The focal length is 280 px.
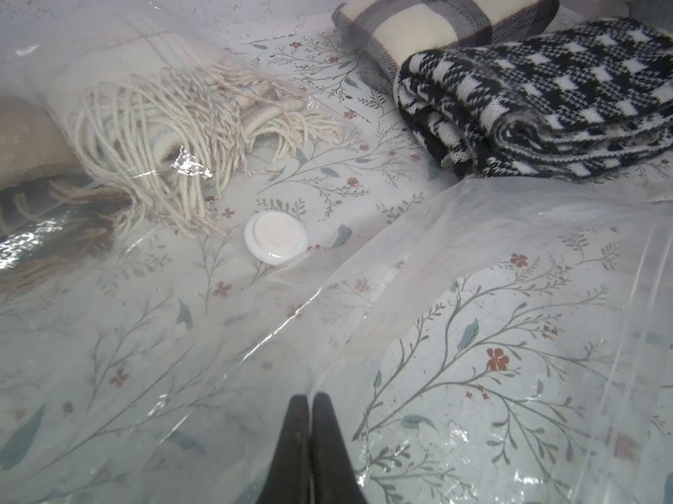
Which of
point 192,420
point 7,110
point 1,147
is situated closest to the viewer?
point 192,420

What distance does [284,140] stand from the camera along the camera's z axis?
304mm

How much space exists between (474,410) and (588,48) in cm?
35.2

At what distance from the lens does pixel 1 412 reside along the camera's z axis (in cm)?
16.2

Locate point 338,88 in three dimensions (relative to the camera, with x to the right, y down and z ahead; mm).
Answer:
(1, -197, 362)

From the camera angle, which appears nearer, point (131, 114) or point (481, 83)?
point (131, 114)

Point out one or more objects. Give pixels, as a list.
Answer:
- plastic film [500,305]

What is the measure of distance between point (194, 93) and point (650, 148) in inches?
17.31

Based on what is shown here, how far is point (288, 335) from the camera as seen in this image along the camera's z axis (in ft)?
0.65

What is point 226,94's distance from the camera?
0.26 m

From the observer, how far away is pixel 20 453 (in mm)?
153

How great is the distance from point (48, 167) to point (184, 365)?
0.17 m

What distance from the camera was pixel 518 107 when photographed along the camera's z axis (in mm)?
234

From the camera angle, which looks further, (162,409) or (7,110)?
(7,110)

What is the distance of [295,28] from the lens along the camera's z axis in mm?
461

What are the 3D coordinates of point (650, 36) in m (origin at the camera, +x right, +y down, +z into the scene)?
(0.321, -0.207, 0.311)

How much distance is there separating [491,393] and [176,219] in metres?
0.27

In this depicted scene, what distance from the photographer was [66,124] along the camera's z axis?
0.21 meters
